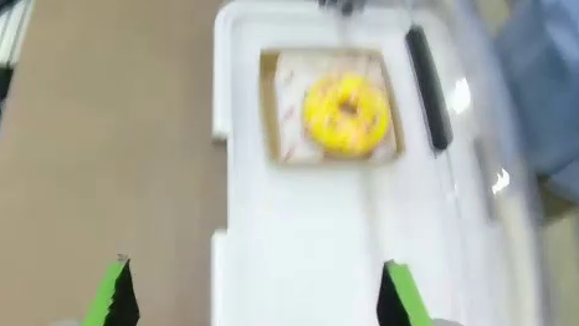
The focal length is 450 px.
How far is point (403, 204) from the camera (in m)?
0.451
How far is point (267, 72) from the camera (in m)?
0.497
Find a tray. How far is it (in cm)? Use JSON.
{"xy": [311, 235], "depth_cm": 43.0}
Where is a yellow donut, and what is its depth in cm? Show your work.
Location: (347, 113)
Edge pixels: (303, 115), (389, 115)
Apparent span = 389 - 303 = 86 px
Real span ≈ 9.2 cm
Distance = focal length * real span / apparent span = 450 * 9.2 / 86 = 48.1 cm
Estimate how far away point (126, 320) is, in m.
0.124
